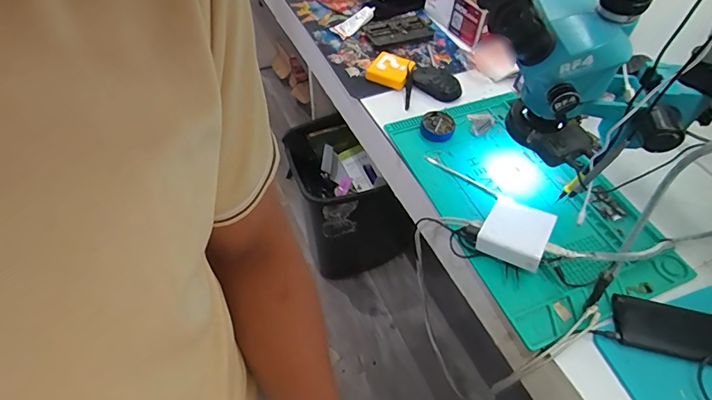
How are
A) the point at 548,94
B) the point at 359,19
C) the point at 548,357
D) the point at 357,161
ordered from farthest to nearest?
the point at 357,161 → the point at 359,19 → the point at 548,357 → the point at 548,94

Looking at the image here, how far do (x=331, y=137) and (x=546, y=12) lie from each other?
0.819 metres

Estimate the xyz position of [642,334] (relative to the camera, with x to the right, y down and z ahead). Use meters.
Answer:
(0.364, 0.171, 0.524)

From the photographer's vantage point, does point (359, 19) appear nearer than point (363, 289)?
Yes

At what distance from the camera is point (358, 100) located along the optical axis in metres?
0.806

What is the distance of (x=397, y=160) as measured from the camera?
734 millimetres

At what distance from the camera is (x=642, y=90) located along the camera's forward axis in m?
0.490

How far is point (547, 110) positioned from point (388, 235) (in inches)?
39.62

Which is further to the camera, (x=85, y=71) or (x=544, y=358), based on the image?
(x=544, y=358)

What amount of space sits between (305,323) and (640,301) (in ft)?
1.498

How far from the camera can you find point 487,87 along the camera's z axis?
81.1cm

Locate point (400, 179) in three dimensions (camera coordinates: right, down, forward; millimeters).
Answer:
(81, -37, 749)

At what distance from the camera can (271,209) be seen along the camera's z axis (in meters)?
0.355

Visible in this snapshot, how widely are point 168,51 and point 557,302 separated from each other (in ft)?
1.794

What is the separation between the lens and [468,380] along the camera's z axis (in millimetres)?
1232

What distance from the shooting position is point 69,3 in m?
0.140

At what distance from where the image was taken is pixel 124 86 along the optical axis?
0.155 metres

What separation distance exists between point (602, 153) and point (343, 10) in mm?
675

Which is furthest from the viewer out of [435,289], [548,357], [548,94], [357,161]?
[435,289]

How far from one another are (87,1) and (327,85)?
2.734 feet

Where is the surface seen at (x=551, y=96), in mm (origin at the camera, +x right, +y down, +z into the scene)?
(220, -118, 467)

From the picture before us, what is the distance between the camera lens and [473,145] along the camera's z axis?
72.4 centimetres

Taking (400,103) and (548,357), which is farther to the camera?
(400,103)
